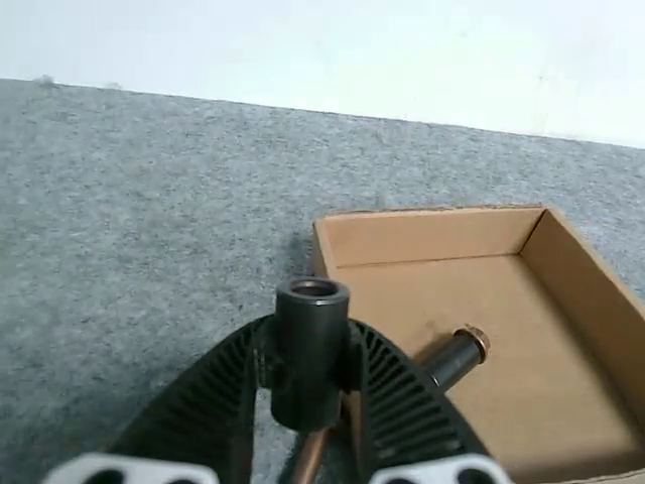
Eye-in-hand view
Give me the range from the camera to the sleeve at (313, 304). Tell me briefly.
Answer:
About 10.7 cm from the camera.
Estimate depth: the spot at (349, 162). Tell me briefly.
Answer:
The depth is 37.1 cm.
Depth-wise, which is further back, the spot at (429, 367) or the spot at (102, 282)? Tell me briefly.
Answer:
The spot at (102, 282) is the more distant one.
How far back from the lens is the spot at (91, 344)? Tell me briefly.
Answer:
About 21.9 cm from the camera.
